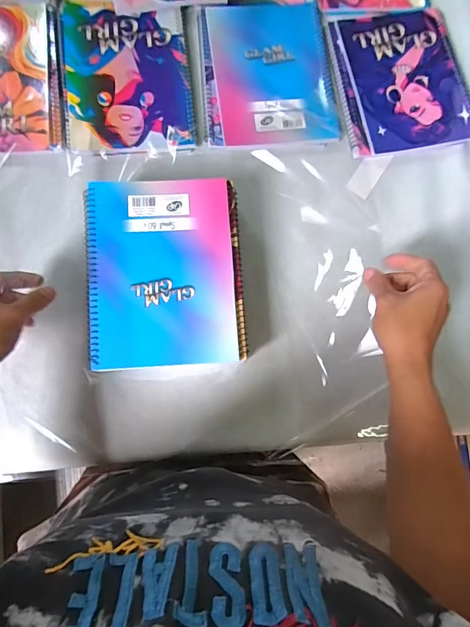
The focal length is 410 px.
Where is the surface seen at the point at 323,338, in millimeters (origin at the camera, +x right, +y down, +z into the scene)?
(101, 29, 466)

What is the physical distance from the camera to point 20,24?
0.509m

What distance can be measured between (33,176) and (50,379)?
0.238 m

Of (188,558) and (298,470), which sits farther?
(298,470)

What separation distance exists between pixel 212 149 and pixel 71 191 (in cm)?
17.7

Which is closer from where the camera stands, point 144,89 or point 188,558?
point 188,558

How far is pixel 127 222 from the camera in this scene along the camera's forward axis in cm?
42.4

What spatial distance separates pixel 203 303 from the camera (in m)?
0.416

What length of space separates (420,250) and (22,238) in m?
0.476

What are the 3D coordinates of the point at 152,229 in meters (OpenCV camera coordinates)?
(-0.087, -0.088, 0.427)

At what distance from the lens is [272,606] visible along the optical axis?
190 mm

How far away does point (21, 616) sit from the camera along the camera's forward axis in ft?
0.610

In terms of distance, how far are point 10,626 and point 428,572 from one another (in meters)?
0.278

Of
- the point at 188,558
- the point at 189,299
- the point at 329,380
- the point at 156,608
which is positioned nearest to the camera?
the point at 156,608

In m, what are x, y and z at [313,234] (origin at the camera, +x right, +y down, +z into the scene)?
(0.095, -0.096, 0.503)

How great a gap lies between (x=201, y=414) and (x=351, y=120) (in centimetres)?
41.1

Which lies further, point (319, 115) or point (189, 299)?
point (319, 115)

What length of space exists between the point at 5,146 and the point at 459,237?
55.9 centimetres

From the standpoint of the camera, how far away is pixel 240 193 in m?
0.509

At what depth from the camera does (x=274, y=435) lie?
0.442m

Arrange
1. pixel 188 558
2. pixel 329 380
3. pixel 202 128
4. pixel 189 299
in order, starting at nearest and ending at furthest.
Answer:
pixel 188 558 < pixel 189 299 < pixel 329 380 < pixel 202 128

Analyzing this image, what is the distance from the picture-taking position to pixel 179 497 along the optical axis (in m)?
0.311

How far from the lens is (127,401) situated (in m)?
0.446
